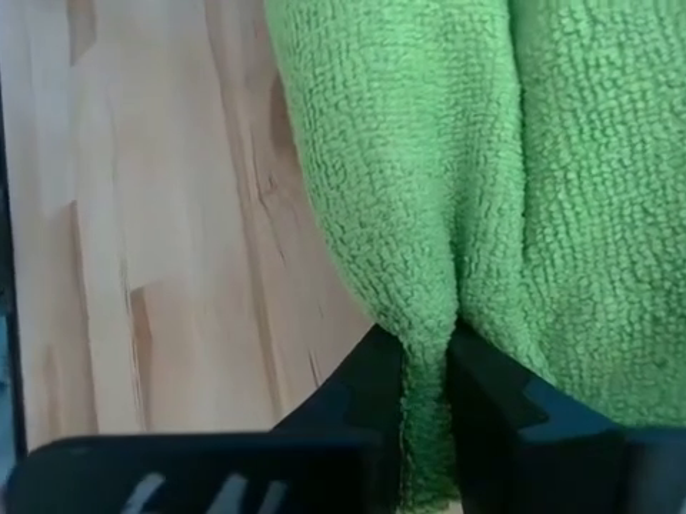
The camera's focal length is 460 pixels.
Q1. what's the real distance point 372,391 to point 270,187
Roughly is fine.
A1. 88 mm.

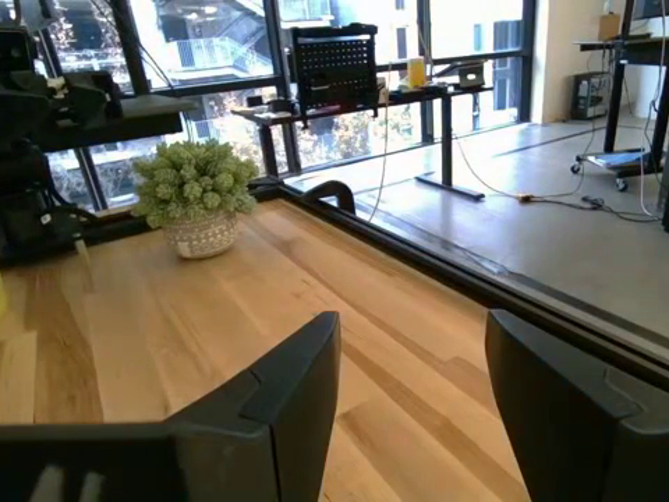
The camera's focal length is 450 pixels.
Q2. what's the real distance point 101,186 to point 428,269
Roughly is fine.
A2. 2915 mm.

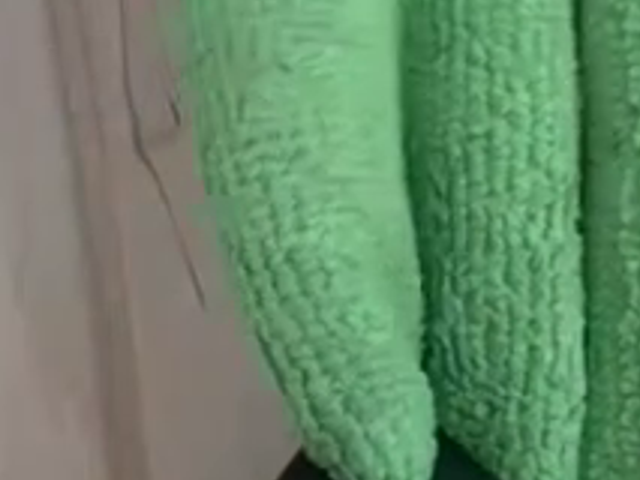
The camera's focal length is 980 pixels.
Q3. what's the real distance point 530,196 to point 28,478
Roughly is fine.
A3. 64 mm.

